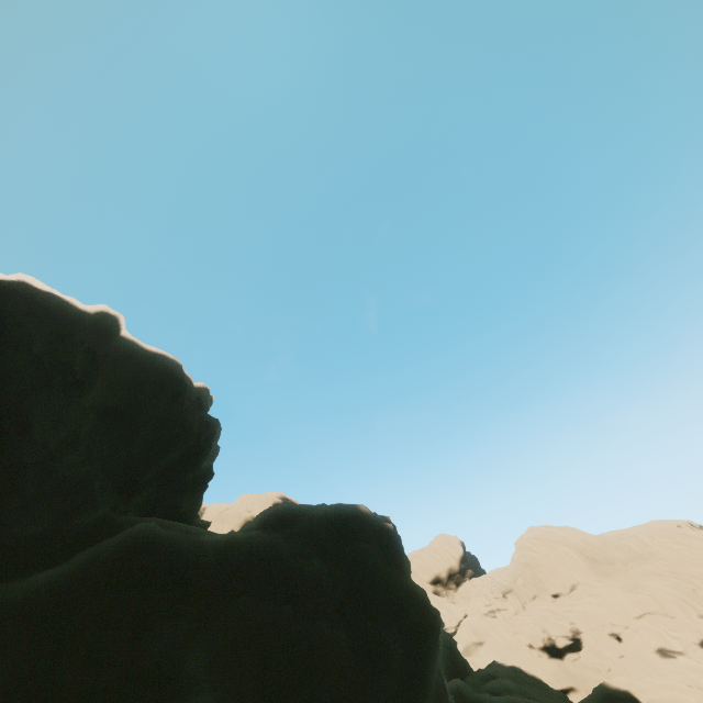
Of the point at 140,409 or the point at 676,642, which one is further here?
the point at 676,642

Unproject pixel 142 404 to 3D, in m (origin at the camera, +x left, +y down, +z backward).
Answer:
(18.21, 4.64, -30.59)

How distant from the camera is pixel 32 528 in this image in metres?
20.0

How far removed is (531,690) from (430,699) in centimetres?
2093

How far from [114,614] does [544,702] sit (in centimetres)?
3075

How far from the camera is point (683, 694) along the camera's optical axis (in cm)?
1850

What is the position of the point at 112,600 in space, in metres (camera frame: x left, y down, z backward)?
(11.06, 11.51, -16.27)

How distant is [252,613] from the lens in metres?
15.9

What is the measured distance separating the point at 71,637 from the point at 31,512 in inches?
343

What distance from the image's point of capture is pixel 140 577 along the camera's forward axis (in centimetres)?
1747

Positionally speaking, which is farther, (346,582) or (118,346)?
(118,346)

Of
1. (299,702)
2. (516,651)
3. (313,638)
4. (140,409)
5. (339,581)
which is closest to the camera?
(299,702)

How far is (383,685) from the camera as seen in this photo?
14.3m

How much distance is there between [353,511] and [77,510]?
16869 mm

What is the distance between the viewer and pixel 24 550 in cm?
1914

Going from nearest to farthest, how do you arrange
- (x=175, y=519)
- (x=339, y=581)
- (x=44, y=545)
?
(x=339, y=581) < (x=44, y=545) < (x=175, y=519)

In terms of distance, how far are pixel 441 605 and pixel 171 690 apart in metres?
66.5

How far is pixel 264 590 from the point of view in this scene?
17406mm

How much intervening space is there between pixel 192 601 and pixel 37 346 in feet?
66.0

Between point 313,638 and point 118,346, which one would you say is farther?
point 118,346

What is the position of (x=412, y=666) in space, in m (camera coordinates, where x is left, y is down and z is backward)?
(-2.68, 13.81, -15.43)

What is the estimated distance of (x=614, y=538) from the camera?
58.6m

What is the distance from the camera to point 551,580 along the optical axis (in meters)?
58.9
